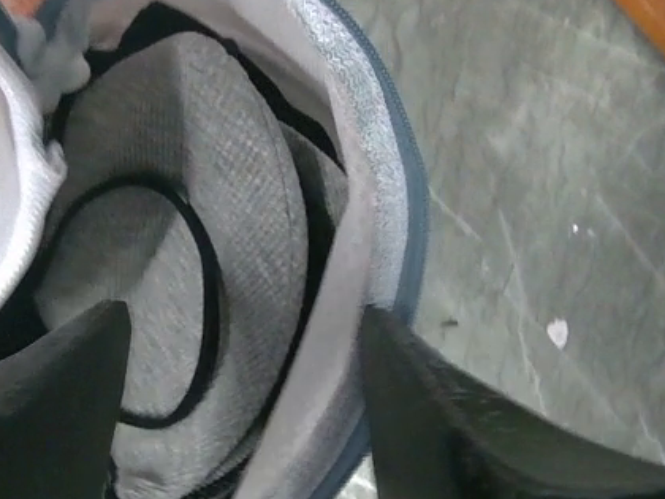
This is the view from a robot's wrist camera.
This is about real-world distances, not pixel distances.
Between the point at <387, 284> and the point at <369, 419>, the distance is 1.1in.
Of the point at <387, 284> and the point at <75, 327>, the camera is closer to the point at <75, 327>.
By my estimate, the point at <369, 419> is 5.7in from the camera.
The point at <165, 206> lies at roughly 6.7in from the camera.
A straight line from the point at <347, 366> to the point at <201, 176> would be 2.3in long.
The actual distance between the point at <2, 230> and the point at <75, 327> is close to 1.8in.
Measured from the camera, the point at <2, 230> is 5.9in away.
